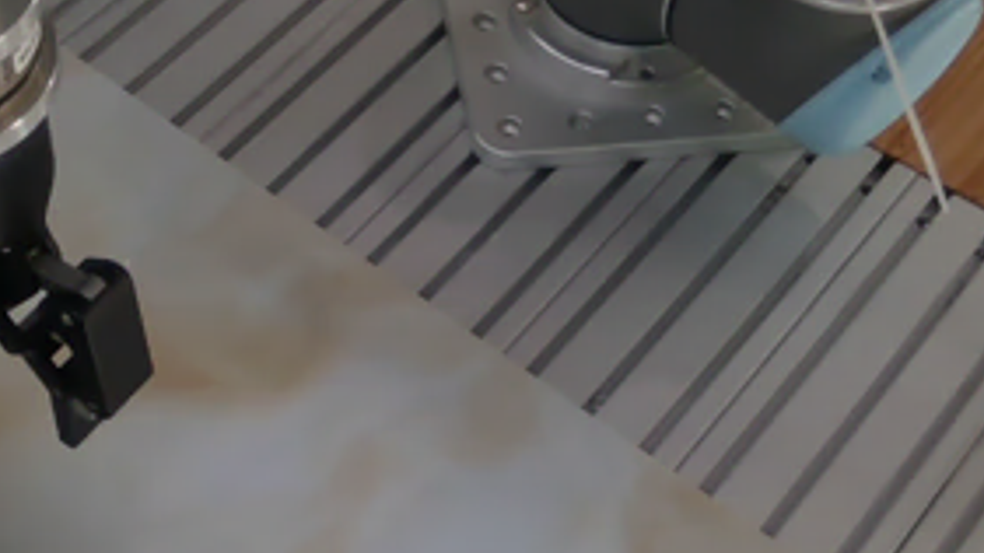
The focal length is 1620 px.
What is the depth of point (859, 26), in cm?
84.0
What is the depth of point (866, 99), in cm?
86.1
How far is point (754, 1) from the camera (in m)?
0.865
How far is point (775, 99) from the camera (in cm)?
90.0
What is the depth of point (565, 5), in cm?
99.6
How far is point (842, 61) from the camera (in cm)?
85.9
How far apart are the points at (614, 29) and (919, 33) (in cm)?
20.1
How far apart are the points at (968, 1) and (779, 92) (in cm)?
10.4
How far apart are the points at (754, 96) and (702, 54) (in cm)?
4.1
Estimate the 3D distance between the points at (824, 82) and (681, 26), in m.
0.098
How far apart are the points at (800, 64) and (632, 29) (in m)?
0.141
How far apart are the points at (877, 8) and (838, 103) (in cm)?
5.4
